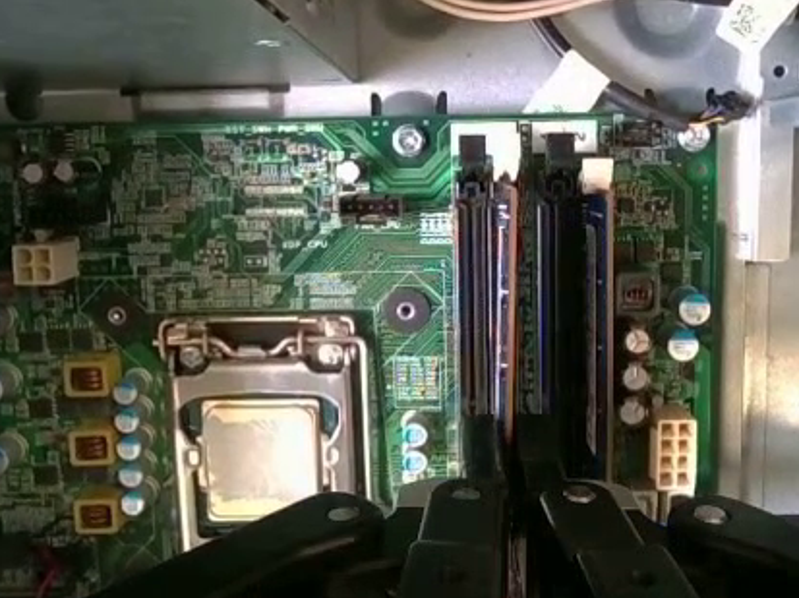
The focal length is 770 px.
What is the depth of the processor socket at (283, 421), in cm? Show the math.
Physical size ≈ 4.9 cm
Opposite edges: (176, 435), (364, 412)
Apparent size = √((364 - 176)² + (435 - 412)²) = 189 px
Depth = focal length · physical size / apparent size = 770 · 4.9 / 189 = 20.0 cm
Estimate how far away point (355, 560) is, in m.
0.106
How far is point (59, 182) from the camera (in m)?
0.193
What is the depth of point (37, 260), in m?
0.184
